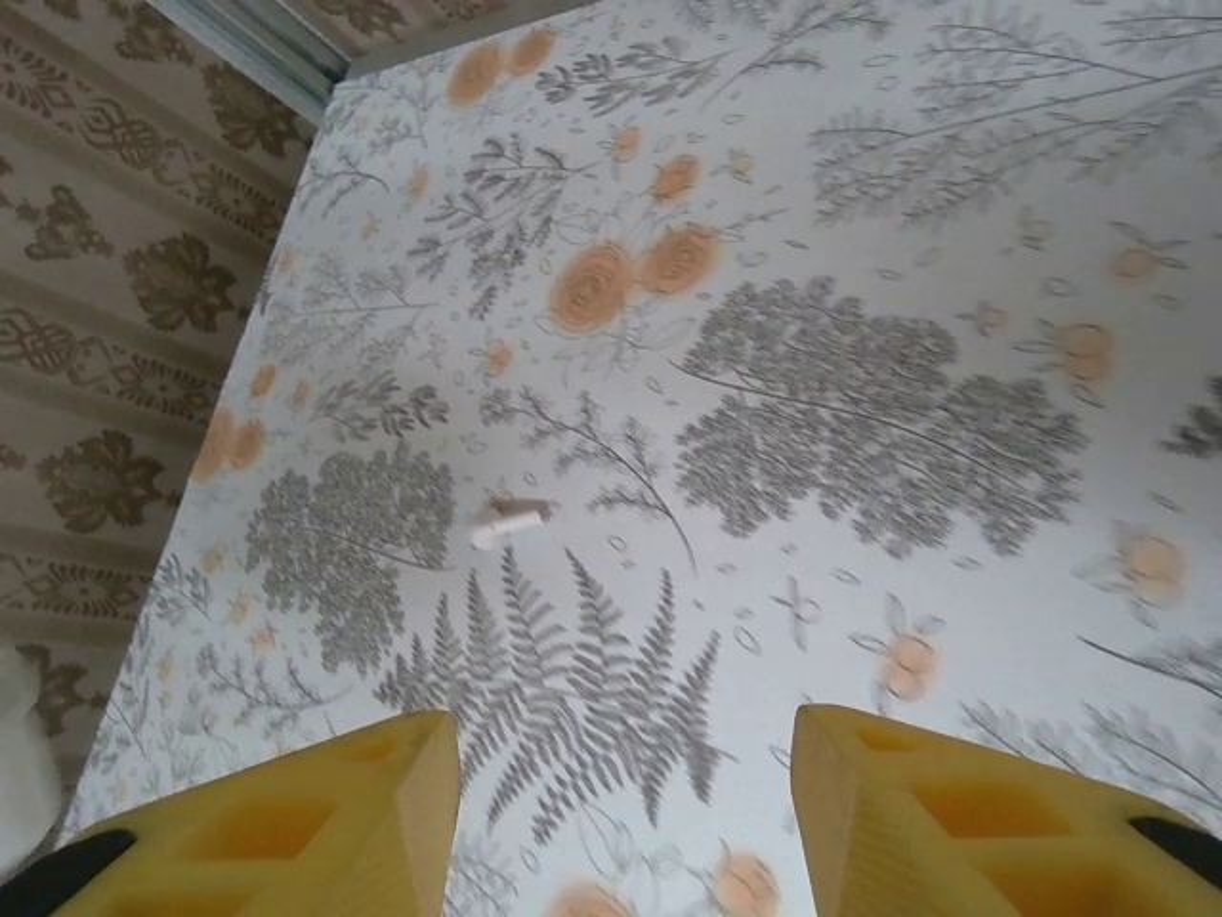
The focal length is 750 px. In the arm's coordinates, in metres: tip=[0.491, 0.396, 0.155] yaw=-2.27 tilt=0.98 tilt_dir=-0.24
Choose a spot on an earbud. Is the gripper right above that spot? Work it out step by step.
Earbud: pixel (508, 522)
Going straight down, the gripper lands at: (905, 754)
Gap right in the picture ≈ -0.138 m
Gap up in the picture ≈ 0.091 m
Picture right, in the arm's axes = (cos(yaw), sin(yaw)) = (cos(-2.27), sin(-2.27)) = (-0.644, -0.765)
Picture up, in the arm's axes = (-sin(yaw), cos(yaw)) = (0.765, -0.644)
Move = gap right × picture right + gap up × picture up = -0.138 × (-0.644, -0.765) + 0.091 × (0.765, -0.644) = (0.158, 0.047) m
Goal = tip + move = (0.491, 0.396) + (0.158, 0.047) = (0.649, 0.443) m
Distance to move = √(0.158² + 0.047²) = 0.165 m
Lined up (within 0.02 m)? 0.165 ≥ 0.02, so no
